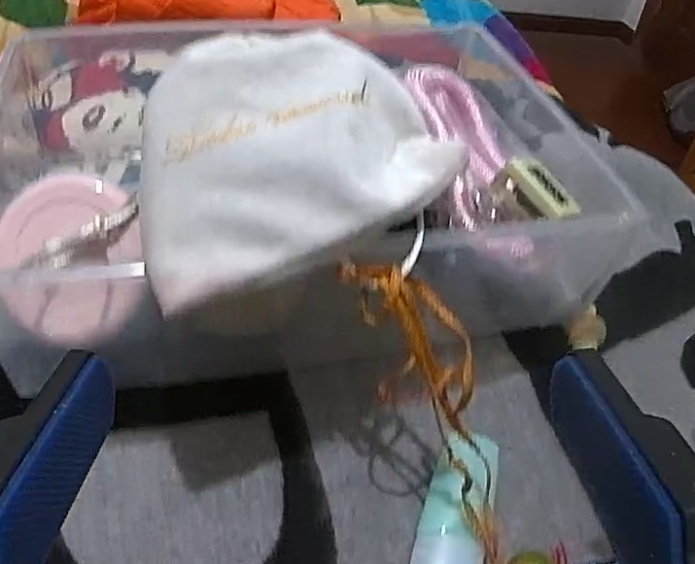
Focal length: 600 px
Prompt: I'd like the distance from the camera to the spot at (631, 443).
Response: 8.5 centimetres.

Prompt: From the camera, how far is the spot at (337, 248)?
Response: 17.0 centimetres.

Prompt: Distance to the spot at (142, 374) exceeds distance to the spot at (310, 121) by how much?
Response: 3.7 centimetres.

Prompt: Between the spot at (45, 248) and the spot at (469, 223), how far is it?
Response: 15.8 centimetres.

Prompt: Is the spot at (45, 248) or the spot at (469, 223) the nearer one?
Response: The spot at (45, 248).

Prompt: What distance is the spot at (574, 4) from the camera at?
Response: 217.6 centimetres.

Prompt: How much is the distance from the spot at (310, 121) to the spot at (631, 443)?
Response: 12.9 centimetres.

